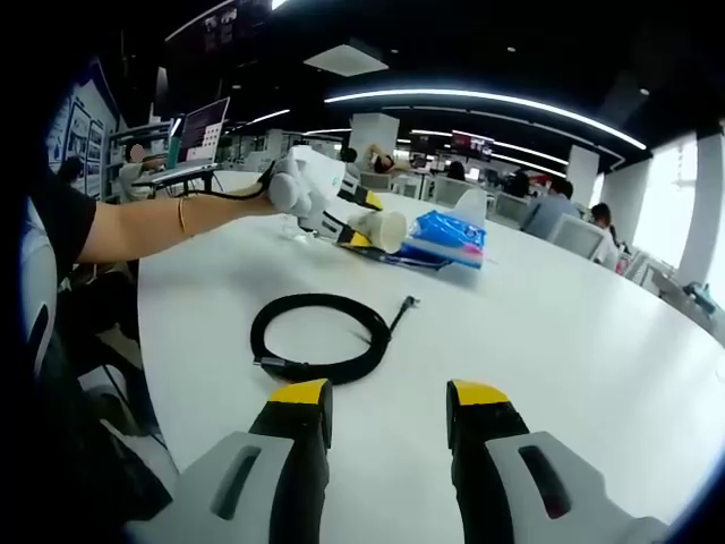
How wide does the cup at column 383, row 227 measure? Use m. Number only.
0.051

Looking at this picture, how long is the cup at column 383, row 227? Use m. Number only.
0.085

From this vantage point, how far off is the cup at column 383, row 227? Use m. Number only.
0.368

